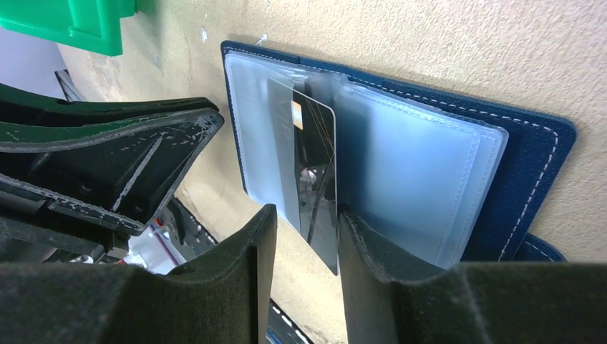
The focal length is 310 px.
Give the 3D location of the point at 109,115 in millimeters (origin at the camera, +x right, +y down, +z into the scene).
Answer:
(-110, -34, 170)

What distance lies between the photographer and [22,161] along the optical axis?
14.2 centimetres

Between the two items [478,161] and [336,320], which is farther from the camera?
[336,320]

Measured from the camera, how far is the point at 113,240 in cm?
17.3

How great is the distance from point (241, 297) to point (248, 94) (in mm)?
112

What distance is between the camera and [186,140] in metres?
0.182

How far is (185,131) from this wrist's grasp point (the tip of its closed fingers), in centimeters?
8.7

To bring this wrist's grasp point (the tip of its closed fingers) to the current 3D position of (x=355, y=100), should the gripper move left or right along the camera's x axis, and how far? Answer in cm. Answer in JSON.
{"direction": "right", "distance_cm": 1.9}

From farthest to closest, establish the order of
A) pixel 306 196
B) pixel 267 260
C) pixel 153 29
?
pixel 153 29 → pixel 306 196 → pixel 267 260

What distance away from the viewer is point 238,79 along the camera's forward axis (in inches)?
6.15

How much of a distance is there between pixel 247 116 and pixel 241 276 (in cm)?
11.1

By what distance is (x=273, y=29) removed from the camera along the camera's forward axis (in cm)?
14.3

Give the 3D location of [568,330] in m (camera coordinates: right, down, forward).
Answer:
(0.026, 0.015, 0.030)

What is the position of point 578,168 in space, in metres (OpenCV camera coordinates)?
(0.076, -0.002, 0.086)

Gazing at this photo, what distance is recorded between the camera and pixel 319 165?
130 mm

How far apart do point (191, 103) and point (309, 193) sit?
9.7 cm

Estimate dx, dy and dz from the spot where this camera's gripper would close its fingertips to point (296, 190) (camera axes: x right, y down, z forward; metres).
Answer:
(-0.005, -0.009, 0.004)

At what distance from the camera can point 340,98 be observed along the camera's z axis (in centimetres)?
11.9

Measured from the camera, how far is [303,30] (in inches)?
5.19

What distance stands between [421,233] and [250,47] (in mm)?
121

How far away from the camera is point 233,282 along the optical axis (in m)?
0.062

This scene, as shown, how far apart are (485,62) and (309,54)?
0.234 ft

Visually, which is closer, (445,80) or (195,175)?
(445,80)

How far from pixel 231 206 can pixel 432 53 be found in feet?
0.699

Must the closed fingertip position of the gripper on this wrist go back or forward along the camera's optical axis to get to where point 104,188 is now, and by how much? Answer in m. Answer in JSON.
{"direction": "forward", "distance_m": 0.022}

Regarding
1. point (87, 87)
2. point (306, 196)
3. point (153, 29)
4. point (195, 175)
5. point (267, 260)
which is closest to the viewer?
point (267, 260)
